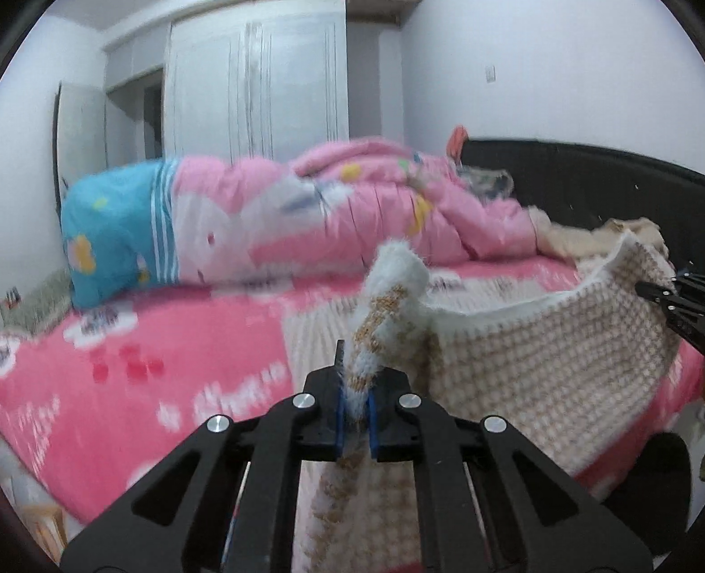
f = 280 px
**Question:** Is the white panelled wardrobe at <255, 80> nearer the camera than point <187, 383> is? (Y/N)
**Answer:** N

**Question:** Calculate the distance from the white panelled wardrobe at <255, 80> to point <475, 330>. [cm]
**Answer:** The Euclidean distance from the white panelled wardrobe at <255, 80> to point <475, 330> measures 248 centimeters.

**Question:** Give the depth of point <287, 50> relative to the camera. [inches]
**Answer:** The camera is separated from point <287, 50> by 64 inches.

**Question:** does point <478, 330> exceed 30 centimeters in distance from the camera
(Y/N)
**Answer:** N

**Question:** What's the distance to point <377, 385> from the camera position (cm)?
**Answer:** Seen from the camera, point <377, 385> lies at a depth of 9 centimeters.

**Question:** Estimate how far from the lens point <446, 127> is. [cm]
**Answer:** From the viewpoint of this photo, point <446, 127> is 181 centimeters away.

